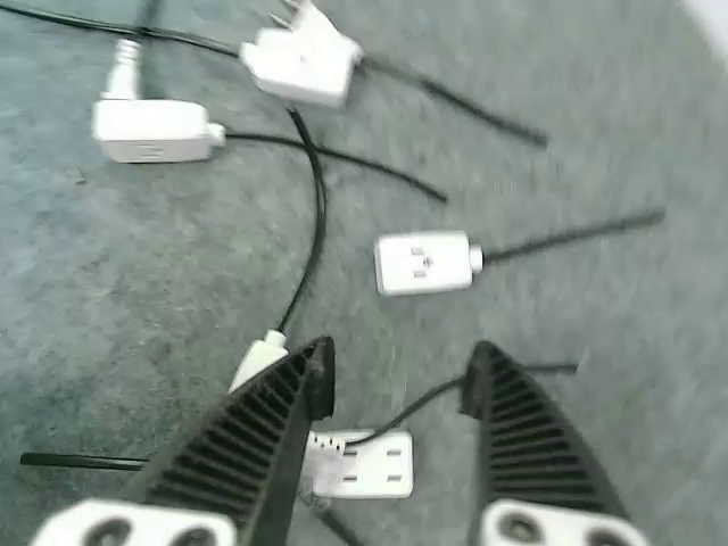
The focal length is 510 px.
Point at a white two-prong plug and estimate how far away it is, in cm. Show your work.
Position in the image: (302, 61)
Opposite edges: (268, 29), (345, 100)
Span in the image = √((345 − 268)² + (100 − 29)²) = 105 px
Physical span ≈ 5.7 cm
Depth = focal length × physical span / span in the image = 510 × 5.7 / 105 = 27.7 cm
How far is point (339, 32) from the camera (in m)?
0.303
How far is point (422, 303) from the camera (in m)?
0.287
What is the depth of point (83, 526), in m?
0.067
